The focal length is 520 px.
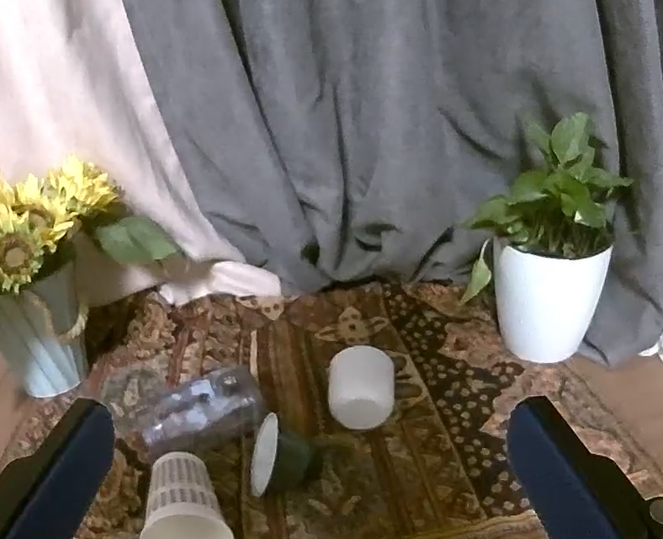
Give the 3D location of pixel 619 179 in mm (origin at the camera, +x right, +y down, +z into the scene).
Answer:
(325, -98, 513)

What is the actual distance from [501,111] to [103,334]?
605 mm

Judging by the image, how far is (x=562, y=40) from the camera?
475 millimetres

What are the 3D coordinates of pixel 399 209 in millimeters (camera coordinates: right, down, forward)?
(78, -69, 591)

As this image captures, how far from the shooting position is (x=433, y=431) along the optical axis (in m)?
0.508

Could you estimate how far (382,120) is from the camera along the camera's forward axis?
53.9cm

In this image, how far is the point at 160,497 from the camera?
369 mm

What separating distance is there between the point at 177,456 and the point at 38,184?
0.336 meters

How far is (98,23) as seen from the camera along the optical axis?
21.57 inches

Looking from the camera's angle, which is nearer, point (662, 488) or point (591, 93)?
point (662, 488)

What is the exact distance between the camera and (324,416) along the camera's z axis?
539 millimetres

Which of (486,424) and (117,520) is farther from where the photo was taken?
(486,424)

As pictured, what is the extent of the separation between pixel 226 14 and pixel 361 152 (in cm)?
22.0

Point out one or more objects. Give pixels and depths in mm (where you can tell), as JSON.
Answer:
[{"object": "dark green cup", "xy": [283, 453], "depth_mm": 421}, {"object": "plain white cup", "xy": [361, 386], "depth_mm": 502}, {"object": "white potted plant", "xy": [550, 269], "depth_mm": 509}, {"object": "sunflower vase", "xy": [7, 269], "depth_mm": 432}, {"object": "clear plastic jar", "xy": [201, 410]}, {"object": "white patterned paper cup", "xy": [183, 512], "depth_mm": 350}]

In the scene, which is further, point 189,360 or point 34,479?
point 189,360

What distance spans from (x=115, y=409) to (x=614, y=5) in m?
0.710

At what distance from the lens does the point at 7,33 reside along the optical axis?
494 millimetres

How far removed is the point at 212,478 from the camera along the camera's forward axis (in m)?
0.463
